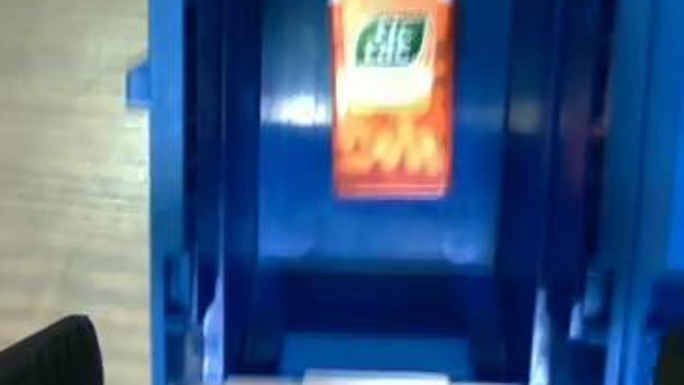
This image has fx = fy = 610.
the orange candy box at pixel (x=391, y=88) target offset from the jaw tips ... Right: 0.2 cm, up: 1.0 cm, forward: 9.0 cm.
